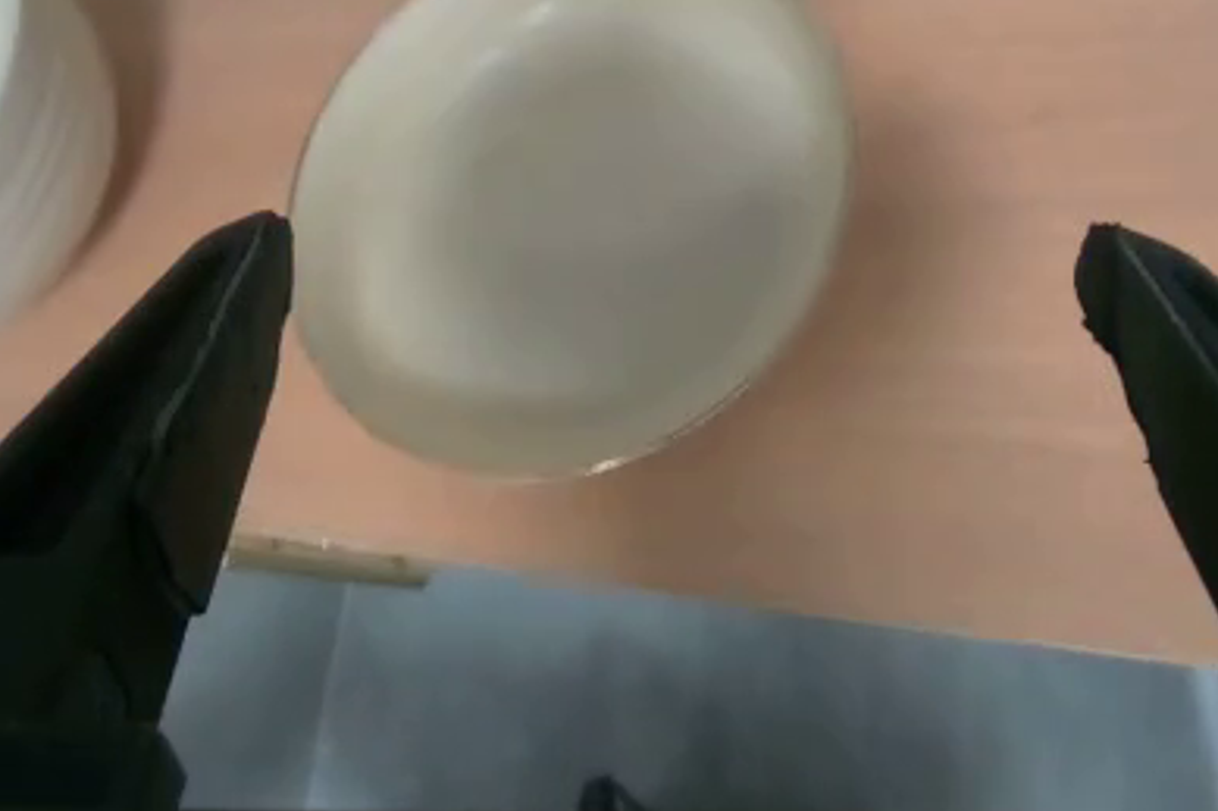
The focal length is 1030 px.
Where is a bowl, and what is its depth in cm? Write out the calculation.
Pixel: (577, 167)
Edges: (292, 201), (846, 201)
Size in the image = 846 − 292 = 554 px
Actual size ≈ 14.2 cm
Distance = focal length × actual size / size in the image = 1030 × 14.2 / 554 = 26.4 cm
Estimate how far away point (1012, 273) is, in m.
0.23
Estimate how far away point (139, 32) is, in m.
0.35
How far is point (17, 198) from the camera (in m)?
0.27
